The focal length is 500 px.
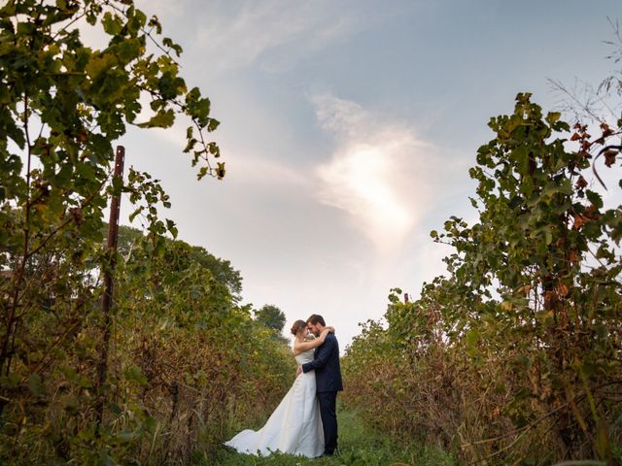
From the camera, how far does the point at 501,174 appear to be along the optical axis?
3.47 metres

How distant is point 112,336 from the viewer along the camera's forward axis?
415 cm

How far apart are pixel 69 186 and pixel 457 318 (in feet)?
13.9

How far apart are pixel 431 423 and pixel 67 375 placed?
15.5 feet

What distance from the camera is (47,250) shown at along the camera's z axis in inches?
108

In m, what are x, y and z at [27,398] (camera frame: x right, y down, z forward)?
(-1.23, 0.72, 2.16)

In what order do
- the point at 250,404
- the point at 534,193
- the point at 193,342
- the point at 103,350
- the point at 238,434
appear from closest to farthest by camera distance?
the point at 534,193
the point at 103,350
the point at 193,342
the point at 238,434
the point at 250,404

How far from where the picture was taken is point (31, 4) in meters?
1.93

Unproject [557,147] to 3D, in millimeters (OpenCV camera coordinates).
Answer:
(1466, -512, 2963)

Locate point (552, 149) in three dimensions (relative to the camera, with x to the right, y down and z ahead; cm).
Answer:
(146, -50, 301)

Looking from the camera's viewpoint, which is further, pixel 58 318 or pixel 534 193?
pixel 534 193

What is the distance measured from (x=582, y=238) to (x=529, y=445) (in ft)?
4.47

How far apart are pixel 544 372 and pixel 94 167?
266 centimetres

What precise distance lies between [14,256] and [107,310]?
236 centimetres

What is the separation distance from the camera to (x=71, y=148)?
76.6 inches

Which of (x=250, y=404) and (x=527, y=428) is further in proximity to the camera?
(x=250, y=404)

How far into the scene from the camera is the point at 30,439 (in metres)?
2.68

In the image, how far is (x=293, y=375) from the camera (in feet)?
63.3

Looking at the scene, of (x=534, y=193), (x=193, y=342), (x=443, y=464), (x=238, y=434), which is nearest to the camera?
(x=534, y=193)

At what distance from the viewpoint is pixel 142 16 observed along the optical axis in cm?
217

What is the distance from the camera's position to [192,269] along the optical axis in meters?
5.89

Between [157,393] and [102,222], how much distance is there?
2829mm

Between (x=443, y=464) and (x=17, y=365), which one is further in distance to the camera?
(x=443, y=464)
